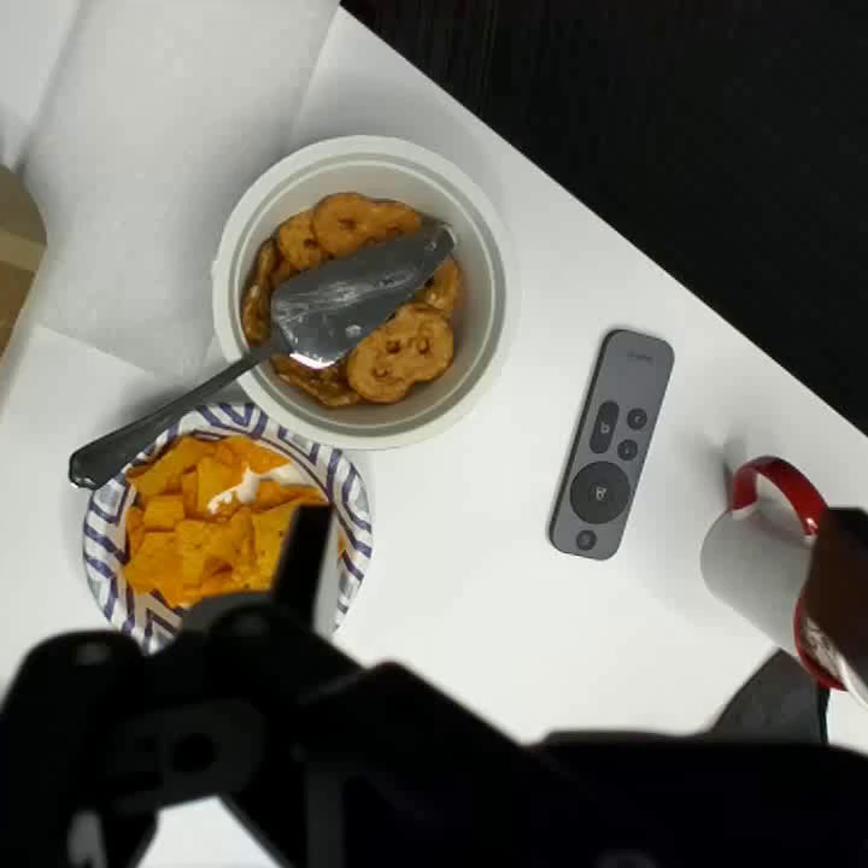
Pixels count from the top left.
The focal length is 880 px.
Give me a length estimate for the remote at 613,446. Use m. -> 0.147 metres
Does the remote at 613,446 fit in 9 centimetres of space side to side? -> yes
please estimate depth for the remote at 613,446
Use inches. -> 21.8 inches
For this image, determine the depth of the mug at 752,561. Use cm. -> 53.6 centimetres
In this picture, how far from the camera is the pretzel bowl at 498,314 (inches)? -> 19.5 inches
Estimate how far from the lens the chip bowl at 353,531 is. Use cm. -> 51.6 centimetres
